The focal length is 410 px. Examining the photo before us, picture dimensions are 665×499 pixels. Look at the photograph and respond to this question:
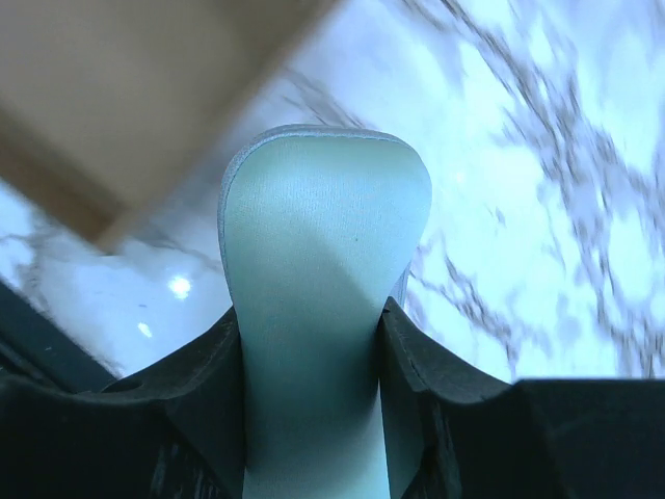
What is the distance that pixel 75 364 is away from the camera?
24.1 centimetres

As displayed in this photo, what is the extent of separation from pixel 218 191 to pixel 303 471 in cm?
17.0

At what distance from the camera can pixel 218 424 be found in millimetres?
86

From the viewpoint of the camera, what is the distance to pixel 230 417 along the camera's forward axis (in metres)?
0.096

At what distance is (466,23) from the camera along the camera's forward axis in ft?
0.859

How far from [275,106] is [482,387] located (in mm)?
212

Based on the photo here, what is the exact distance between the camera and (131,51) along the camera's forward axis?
0.221 metres

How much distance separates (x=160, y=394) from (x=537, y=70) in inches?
12.10

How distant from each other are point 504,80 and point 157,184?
234mm

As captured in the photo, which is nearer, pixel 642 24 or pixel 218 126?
pixel 218 126

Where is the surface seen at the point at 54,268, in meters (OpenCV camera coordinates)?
(-0.159, 0.010, 0.229)

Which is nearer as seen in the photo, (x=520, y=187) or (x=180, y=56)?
(x=180, y=56)

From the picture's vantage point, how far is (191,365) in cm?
8.6

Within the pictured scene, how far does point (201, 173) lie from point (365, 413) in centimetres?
17.5

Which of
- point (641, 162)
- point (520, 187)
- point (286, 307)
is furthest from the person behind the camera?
point (641, 162)

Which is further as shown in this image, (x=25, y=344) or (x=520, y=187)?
(x=520, y=187)

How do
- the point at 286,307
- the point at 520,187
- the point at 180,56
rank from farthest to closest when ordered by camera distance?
the point at 520,187 → the point at 180,56 → the point at 286,307

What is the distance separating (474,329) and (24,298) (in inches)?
11.37

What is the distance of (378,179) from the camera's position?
10.2 centimetres

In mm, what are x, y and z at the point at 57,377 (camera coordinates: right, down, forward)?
(-165, 75, 240)

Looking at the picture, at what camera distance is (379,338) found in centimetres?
11.6

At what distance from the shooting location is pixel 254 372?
11.2 centimetres

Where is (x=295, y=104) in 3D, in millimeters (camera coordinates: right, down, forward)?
(-24, -89, 245)
